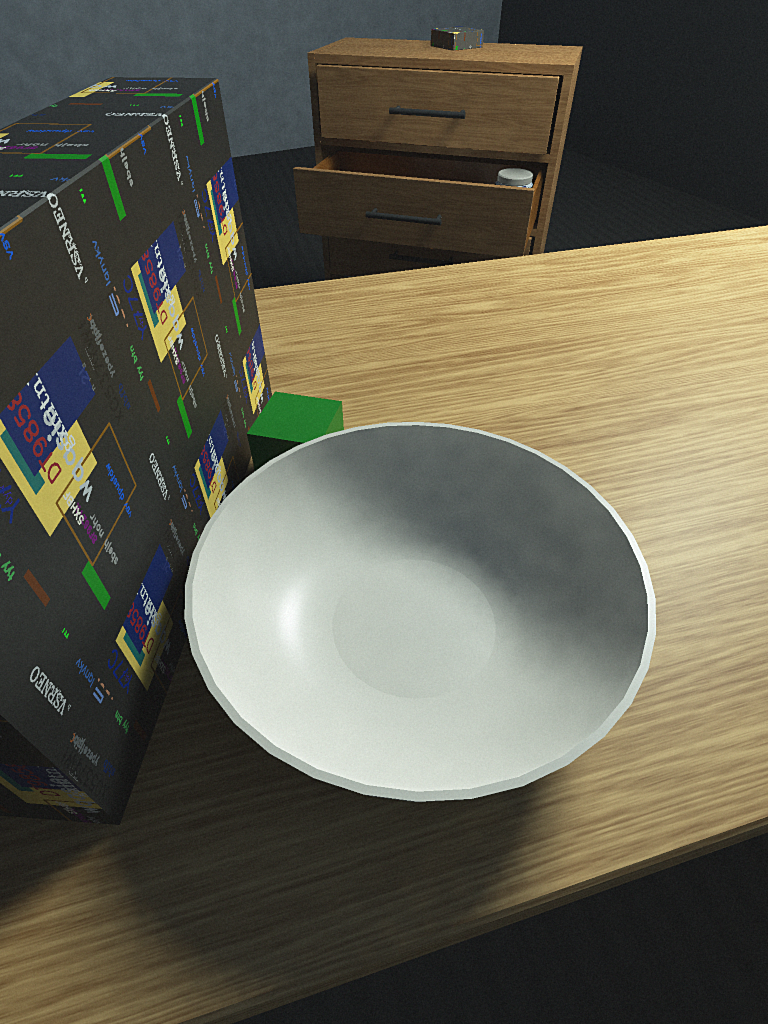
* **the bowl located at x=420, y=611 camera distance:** 28.8 cm
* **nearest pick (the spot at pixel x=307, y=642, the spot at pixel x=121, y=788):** the spot at pixel x=121, y=788
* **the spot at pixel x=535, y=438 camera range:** 39.0 cm
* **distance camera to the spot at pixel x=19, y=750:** 17.3 cm
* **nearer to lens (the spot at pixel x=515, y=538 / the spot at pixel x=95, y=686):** the spot at pixel x=95, y=686
